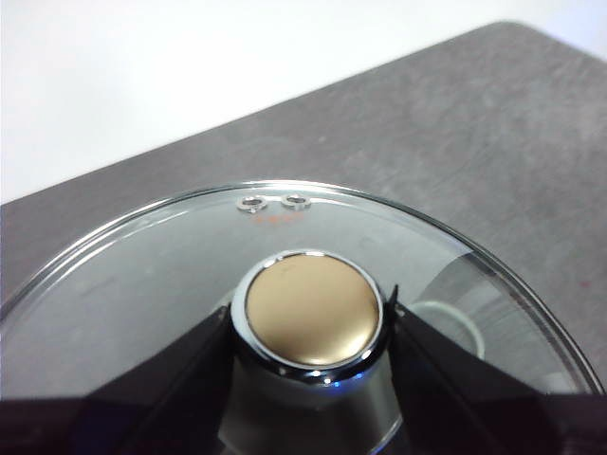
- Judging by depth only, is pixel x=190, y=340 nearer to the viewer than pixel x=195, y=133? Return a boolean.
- true
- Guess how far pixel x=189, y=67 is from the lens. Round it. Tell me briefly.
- 25 inches from the camera.
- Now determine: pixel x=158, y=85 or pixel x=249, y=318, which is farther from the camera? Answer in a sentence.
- Pixel x=158, y=85 is further.
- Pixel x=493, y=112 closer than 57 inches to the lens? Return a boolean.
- true
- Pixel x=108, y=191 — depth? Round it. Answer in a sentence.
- It's 25 inches away.
